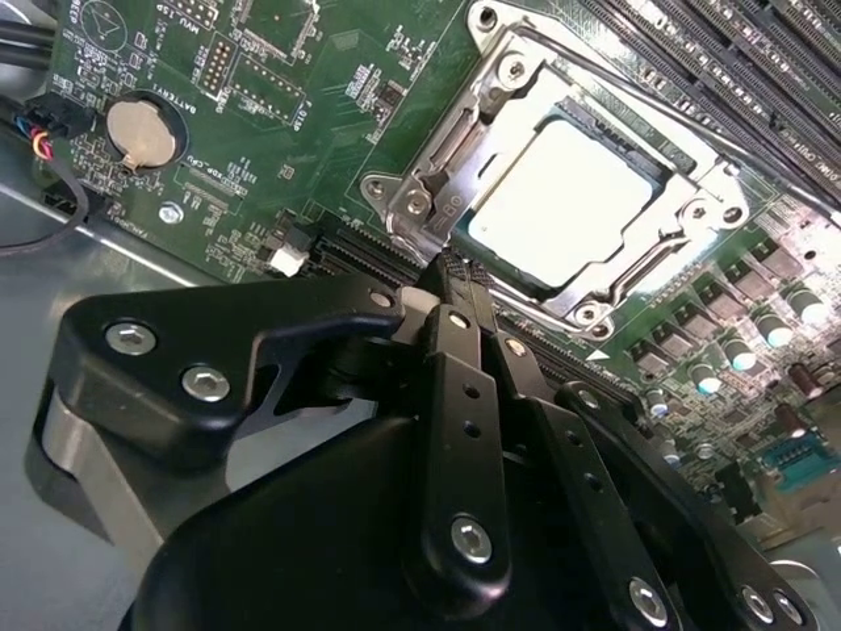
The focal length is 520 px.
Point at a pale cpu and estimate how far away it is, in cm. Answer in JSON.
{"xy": [559, 197], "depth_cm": 15.0}
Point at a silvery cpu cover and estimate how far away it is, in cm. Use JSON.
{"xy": [683, 212], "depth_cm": 15.2}
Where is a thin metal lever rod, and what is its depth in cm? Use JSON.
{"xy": [618, 86], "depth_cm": 13.7}
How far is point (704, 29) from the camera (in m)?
0.128
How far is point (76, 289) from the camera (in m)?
0.157
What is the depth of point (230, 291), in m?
0.090
